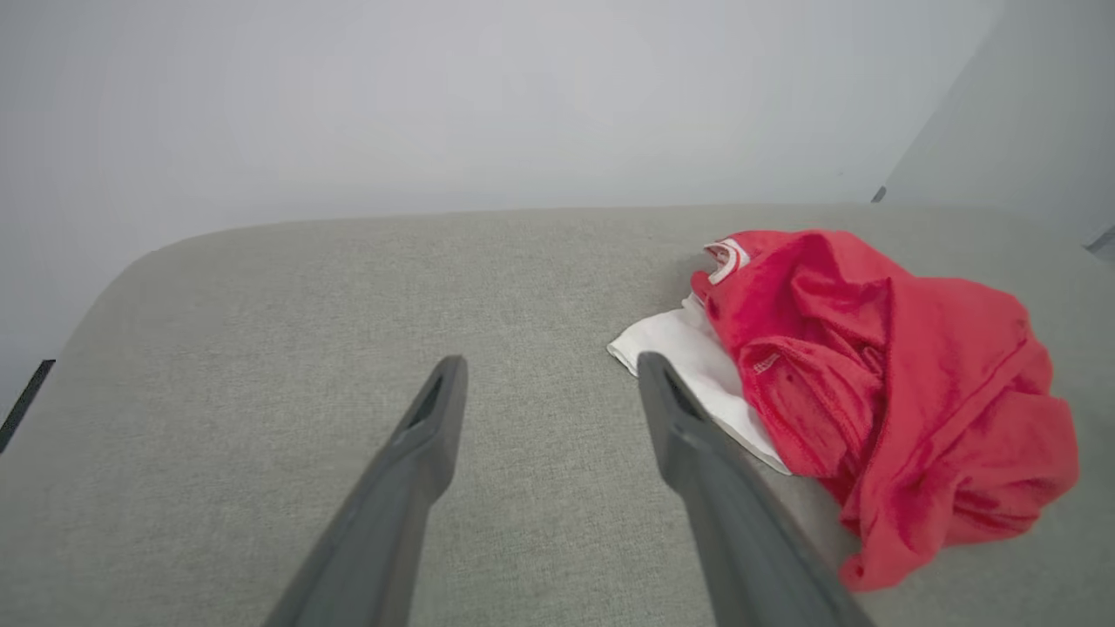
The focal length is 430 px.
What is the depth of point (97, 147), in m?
0.411
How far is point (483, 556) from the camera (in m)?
0.210
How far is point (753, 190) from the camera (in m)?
0.658
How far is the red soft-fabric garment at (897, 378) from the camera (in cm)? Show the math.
Real size: about 19.1 cm
Opposite edges: (824, 231), (979, 541)
Size in pixels = sqrt((979 - 824)^2 + (541 - 231)^2) = 347 px
Distance = focal length * real size / size in pixels = 430 * 19.1 / 347 = 23.7 cm
